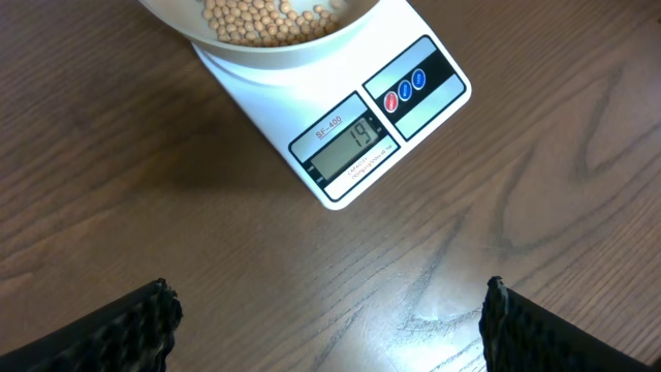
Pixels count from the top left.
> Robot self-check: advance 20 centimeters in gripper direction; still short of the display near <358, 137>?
No
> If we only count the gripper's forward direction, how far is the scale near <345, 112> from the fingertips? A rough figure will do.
18 centimeters
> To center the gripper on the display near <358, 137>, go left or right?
Right
